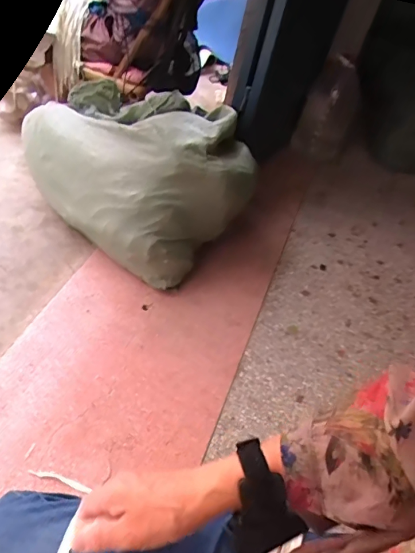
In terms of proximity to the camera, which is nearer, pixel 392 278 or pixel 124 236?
pixel 124 236

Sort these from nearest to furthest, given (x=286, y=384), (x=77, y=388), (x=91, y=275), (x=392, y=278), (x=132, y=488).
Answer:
(x=132, y=488)
(x=77, y=388)
(x=286, y=384)
(x=91, y=275)
(x=392, y=278)

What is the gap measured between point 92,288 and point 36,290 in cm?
14.5

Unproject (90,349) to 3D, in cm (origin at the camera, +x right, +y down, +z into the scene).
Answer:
(-28.4, 17.7, 105.0)

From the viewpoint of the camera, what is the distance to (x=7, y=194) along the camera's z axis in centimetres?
145.3

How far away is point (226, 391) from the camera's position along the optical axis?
41.33 inches

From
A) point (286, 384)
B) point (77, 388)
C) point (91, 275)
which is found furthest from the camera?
point (91, 275)

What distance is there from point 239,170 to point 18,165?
895 mm

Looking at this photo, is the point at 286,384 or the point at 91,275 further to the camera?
the point at 91,275

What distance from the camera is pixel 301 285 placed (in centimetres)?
137.2

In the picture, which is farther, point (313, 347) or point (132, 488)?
point (313, 347)

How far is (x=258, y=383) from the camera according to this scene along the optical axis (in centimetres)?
108.4

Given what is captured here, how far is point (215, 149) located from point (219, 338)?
20.75 inches

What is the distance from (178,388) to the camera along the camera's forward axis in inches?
40.20

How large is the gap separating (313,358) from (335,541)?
812mm

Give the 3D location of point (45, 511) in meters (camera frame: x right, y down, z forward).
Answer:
(-0.157, 0.228, 0.419)

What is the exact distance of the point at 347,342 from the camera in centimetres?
122.8

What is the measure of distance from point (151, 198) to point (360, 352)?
0.71 metres

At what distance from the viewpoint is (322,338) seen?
1.22 m

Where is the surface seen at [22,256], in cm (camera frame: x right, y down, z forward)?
(-52.5, -5.8, 123.1)

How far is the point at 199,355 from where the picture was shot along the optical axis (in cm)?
110.8

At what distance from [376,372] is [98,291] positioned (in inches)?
30.95

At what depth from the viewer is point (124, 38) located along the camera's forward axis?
144.3cm
